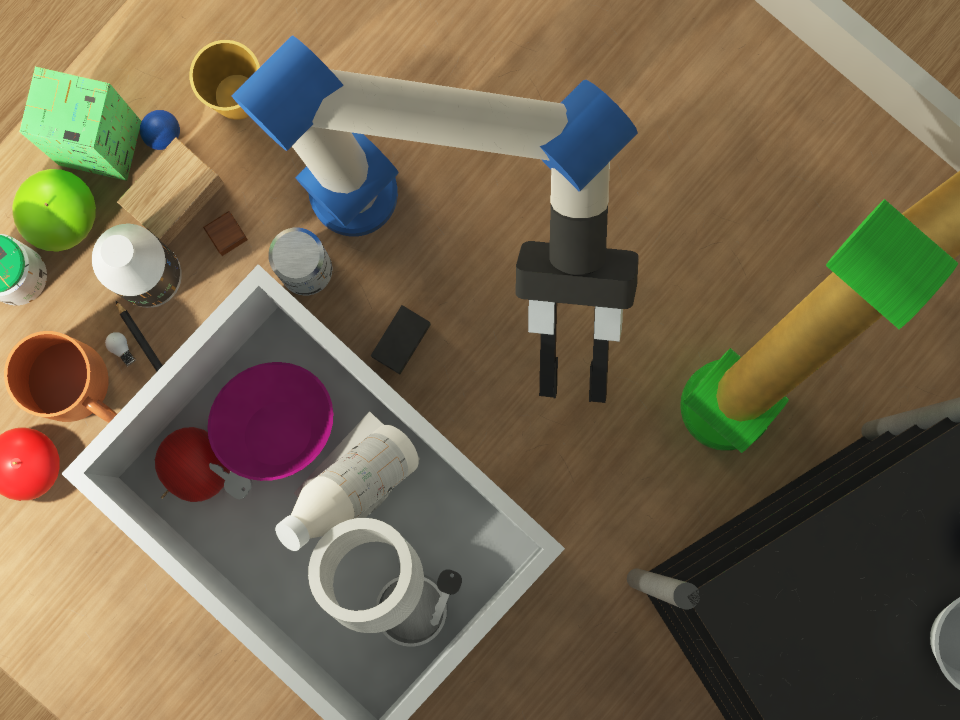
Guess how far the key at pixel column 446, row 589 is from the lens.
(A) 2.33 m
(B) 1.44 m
(A) 2.33 m
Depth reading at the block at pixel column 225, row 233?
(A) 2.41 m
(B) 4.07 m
(A) 2.41 m
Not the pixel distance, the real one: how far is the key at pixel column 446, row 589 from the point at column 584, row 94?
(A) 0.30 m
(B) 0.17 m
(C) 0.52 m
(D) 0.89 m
(C) 0.52 m
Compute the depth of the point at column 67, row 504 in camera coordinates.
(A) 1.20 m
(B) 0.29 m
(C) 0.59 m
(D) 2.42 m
(D) 2.42 m
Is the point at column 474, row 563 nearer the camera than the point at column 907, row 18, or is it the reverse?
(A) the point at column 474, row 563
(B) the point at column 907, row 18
(A) the point at column 474, row 563
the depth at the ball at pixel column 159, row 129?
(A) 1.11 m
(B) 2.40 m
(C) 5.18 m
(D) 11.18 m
(B) 2.40 m
